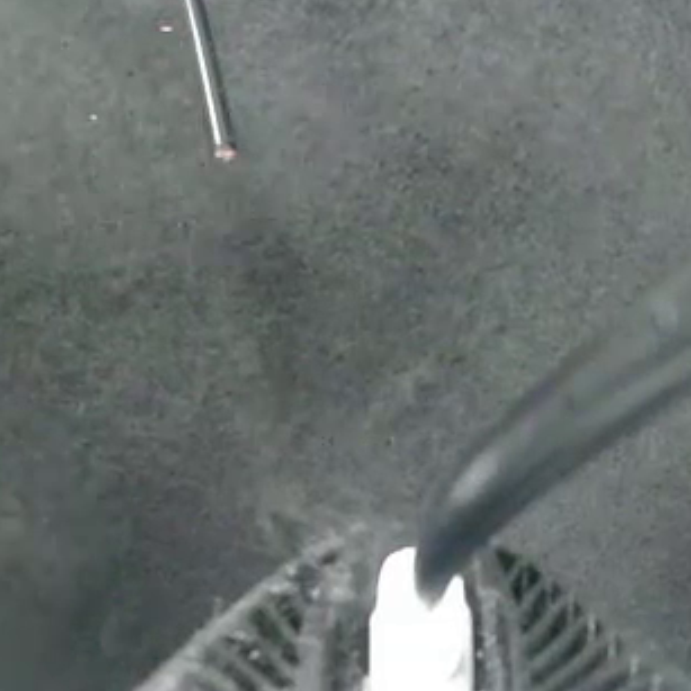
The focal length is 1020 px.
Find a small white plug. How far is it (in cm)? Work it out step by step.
Position in the image: (419, 683)
Edges: (368, 670), (473, 670)
Size in pixels = 473 - 368 = 105 px
Actual size ≈ 1.2 cm
Depth = focal length · actual size / size in pixels = 1020 · 1.2 / 105 = 11.7 cm
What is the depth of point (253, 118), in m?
0.215
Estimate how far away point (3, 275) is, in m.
0.207
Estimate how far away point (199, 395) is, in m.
0.210
